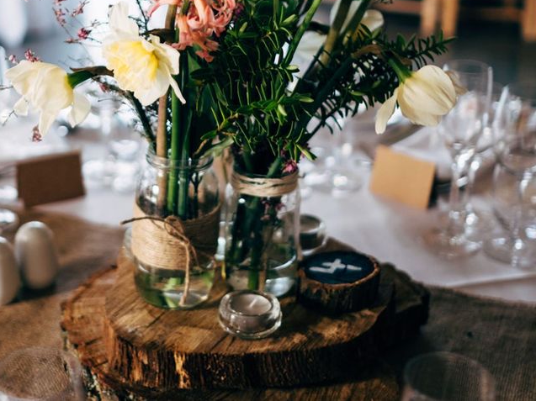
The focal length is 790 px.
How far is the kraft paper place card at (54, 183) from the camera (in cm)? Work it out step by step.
Opposite edges: (16, 187), (82, 173)
Real size ≈ 11.9 cm
Apparent size = √((82 - 16)² + (187 - 173)²) = 67 px
Depth = focal length · real size / apparent size = 790 · 11.9 / 67 = 140.3 cm
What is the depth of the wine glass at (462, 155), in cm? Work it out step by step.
Opposite edges: (471, 60), (452, 255)
Real size ≈ 31.5 cm
Apparent size = √((471 - 452)² + (255 - 60)²) = 196 px
Depth = focal length · real size / apparent size = 790 · 31.5 / 196 = 127.0 cm
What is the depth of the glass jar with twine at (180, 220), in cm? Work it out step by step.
Opposite edges: (180, 161), (167, 309)
Real size ≈ 17.3 cm
Apparent size = √((180 - 167)² + (309 - 161)²) = 149 px
Depth = focal length · real size / apparent size = 790 · 17.3 / 149 = 91.7 cm
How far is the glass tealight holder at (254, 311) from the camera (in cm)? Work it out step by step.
Opposite edges: (218, 314), (282, 314)
Real size ≈ 7.2 cm
Apparent size = 282 - 218 = 64 px
Depth = focal length · real size / apparent size = 790 · 7.2 / 64 = 88.9 cm
